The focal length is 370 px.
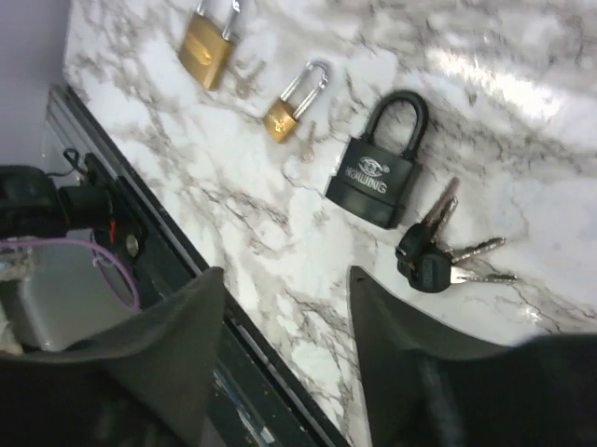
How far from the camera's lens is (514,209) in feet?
0.710

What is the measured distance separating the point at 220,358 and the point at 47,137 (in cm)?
57.5

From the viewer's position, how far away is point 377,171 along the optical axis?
0.790 ft

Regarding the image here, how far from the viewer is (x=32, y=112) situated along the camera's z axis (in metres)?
0.661

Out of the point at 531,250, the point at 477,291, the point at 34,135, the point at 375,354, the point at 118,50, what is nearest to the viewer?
the point at 375,354

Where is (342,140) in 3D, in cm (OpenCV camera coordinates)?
(3.3, -6.6, 28.5)

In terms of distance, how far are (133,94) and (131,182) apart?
0.385 ft

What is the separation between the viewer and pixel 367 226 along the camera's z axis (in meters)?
0.280

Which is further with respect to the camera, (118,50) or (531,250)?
(118,50)

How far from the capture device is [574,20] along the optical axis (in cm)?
19.0

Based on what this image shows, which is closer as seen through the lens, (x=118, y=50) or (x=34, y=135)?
(x=118, y=50)

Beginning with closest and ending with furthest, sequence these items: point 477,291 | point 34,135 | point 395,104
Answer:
point 477,291 → point 395,104 → point 34,135

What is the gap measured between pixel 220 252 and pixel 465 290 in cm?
25.1

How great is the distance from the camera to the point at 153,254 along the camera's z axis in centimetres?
48.5

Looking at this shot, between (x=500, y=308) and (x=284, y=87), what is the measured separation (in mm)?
239

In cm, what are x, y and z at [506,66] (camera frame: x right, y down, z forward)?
(12.0, -9.3, 21.1)

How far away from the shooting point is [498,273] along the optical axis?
0.225 m

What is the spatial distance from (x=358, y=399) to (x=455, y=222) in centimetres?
16.9

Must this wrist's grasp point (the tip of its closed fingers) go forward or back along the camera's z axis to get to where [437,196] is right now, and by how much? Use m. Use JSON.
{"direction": "forward", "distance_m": 0.095}

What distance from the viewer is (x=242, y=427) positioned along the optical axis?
1.314ft

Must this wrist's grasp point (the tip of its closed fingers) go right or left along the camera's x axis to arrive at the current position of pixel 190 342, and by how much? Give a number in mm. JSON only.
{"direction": "left", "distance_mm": 25}

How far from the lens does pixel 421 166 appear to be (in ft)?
0.792

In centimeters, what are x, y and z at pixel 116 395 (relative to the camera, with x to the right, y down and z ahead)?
(-3.2, 2.9, 6.2)

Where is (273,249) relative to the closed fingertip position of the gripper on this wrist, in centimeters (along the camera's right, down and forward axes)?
(-1.9, 0.3, 19.6)

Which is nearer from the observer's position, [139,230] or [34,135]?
[139,230]

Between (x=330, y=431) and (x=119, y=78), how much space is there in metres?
0.502

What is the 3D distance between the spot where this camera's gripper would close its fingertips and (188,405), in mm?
62
